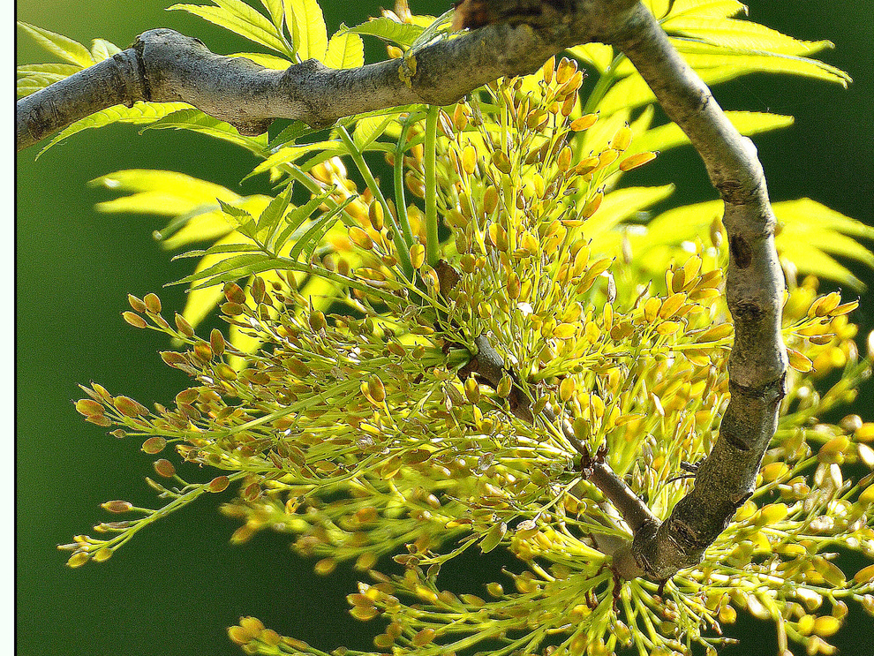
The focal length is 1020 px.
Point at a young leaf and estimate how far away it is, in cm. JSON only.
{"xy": [118, 116], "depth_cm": 22.3}
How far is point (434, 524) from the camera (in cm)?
25.2
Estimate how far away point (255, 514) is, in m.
0.26
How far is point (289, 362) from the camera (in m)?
0.23
